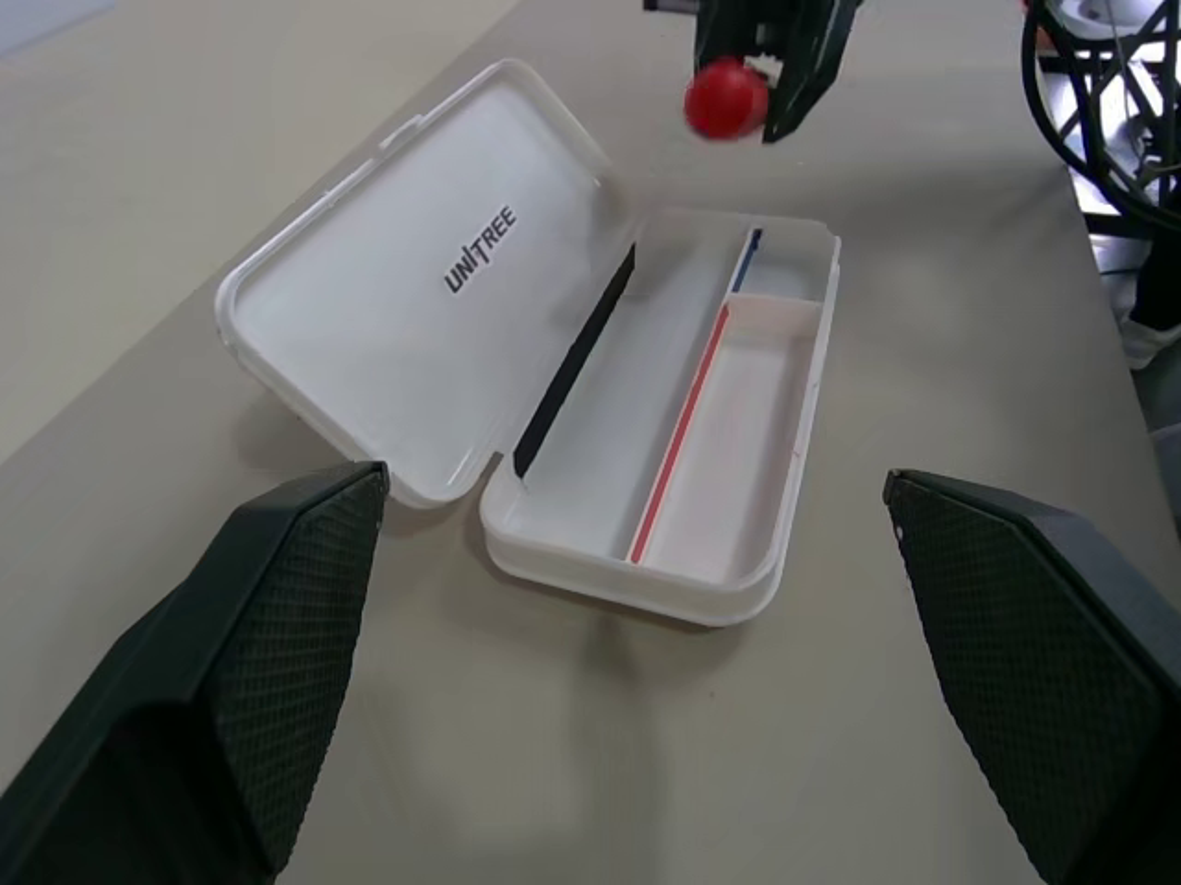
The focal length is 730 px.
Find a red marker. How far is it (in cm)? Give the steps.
Location: (727, 93)
Edge pixels: (685, 98), (766, 98)
Size in the image = 766 - 685 = 81 px
Actual size ≈ 2.4 cm
Depth = focal length * actual size / size in the image = 730 * 2.4 / 81 = 21.6 cm
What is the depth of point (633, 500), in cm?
22.5
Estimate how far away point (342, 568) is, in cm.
8.5
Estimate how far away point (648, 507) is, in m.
0.212
